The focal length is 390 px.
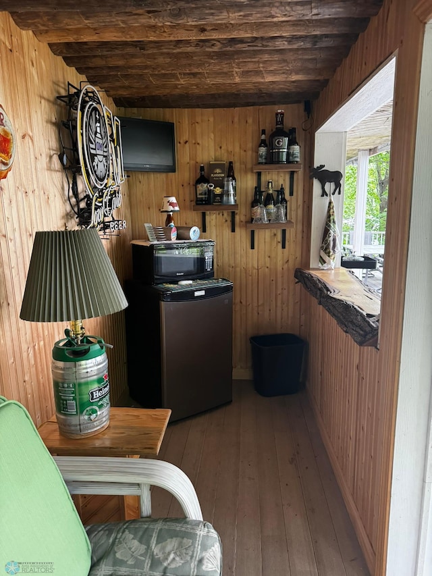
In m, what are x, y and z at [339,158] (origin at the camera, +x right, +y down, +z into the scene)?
(0.90, -0.94, 2.84)

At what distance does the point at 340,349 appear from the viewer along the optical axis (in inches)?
89.4

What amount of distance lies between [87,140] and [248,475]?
6.78 ft

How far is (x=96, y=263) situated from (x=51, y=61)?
4.17ft

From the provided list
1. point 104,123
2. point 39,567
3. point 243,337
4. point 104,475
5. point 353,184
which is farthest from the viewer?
point 353,184

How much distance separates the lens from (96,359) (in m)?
1.38

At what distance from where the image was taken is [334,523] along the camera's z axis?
1.90 m

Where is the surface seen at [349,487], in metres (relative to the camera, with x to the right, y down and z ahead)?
(0.67, 1.01, 1.97)

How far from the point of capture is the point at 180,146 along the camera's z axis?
3174 millimetres

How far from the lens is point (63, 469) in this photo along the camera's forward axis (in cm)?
123

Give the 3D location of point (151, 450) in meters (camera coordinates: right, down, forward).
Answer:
(-0.22, 0.56, 1.35)

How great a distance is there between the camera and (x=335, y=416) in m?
2.33

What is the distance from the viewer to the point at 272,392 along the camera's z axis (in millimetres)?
3189

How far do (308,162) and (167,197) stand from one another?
45.4 inches

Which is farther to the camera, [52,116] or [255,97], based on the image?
[255,97]

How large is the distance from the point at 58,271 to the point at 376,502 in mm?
1494

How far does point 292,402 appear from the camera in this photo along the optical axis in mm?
3107

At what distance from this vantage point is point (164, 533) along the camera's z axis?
117 centimetres

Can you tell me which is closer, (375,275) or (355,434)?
(355,434)

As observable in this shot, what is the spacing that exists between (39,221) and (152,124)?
154cm

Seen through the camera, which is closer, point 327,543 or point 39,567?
point 39,567

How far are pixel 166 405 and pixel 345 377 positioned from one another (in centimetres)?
125

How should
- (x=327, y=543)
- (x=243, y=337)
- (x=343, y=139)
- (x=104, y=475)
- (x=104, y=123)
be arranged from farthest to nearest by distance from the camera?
(x=243, y=337), (x=343, y=139), (x=104, y=123), (x=327, y=543), (x=104, y=475)
